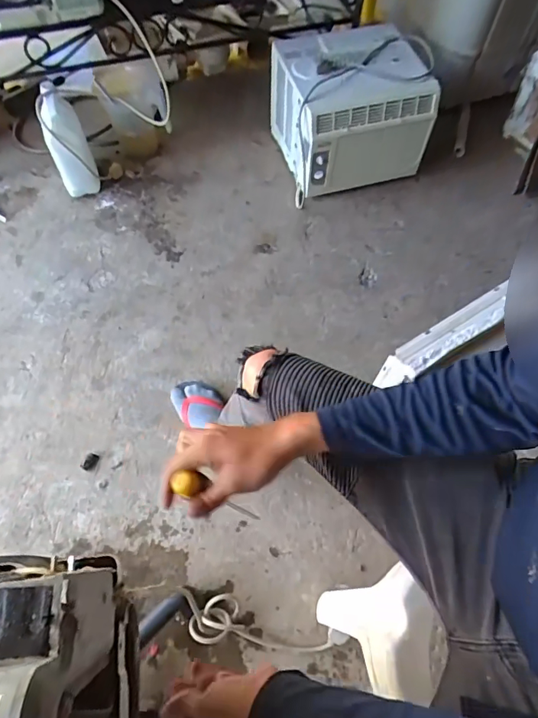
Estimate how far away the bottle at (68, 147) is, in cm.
141.8
